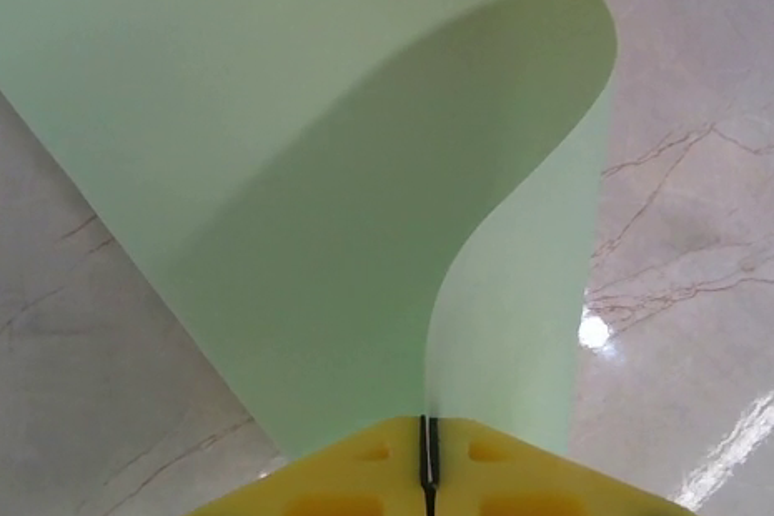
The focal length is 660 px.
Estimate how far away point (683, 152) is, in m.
0.15
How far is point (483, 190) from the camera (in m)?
0.13
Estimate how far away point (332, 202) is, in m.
0.12
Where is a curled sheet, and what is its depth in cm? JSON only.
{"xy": [337, 137], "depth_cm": 12.0}
